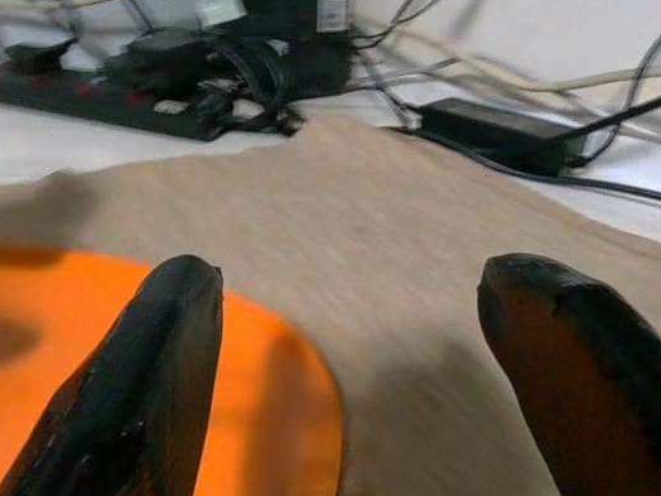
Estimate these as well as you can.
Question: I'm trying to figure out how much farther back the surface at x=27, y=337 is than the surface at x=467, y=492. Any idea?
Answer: 1.4 in

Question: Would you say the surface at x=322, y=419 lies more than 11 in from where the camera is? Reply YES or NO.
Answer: NO

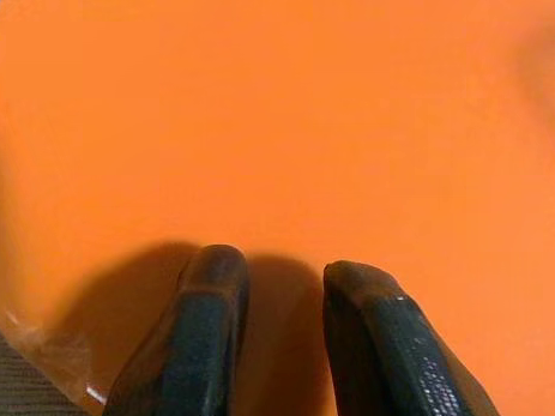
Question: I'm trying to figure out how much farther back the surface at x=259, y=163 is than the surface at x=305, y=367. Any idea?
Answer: 1.2 in

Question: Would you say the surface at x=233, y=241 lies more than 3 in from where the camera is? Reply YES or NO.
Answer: YES

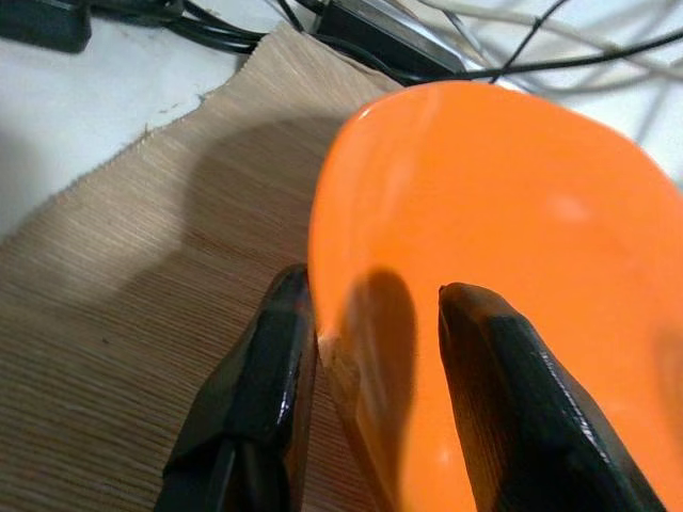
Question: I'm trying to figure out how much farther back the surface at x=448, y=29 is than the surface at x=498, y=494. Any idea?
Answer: 12.1 in

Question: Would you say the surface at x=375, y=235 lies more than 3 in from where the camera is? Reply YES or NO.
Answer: YES

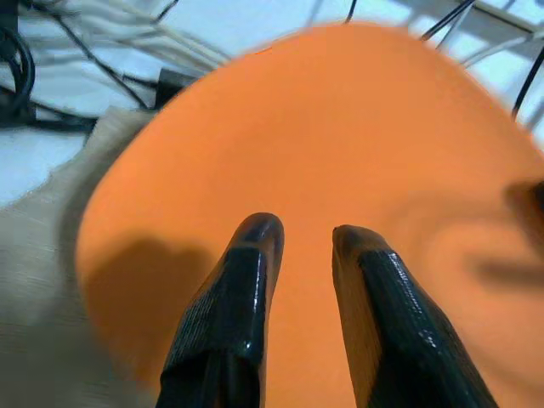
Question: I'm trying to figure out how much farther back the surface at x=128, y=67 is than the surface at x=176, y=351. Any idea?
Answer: 12.7 in

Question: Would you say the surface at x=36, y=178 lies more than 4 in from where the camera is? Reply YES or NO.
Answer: YES

